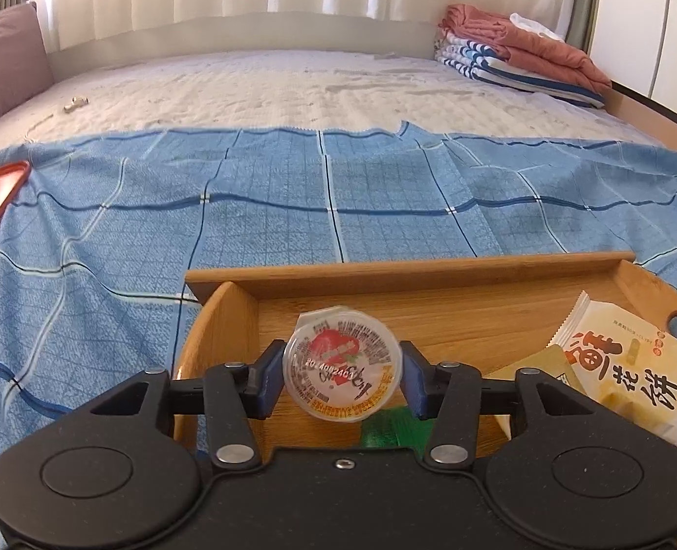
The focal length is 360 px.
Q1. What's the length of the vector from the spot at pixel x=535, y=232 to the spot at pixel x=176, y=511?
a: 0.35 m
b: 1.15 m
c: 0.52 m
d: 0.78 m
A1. a: 0.35 m

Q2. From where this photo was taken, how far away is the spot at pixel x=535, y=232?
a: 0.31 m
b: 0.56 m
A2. a: 0.31 m

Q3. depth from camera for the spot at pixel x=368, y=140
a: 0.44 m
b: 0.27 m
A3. a: 0.44 m

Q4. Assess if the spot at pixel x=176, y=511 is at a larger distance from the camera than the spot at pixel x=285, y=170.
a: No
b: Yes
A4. a: No

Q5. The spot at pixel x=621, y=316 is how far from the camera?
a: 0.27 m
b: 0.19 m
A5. b: 0.19 m

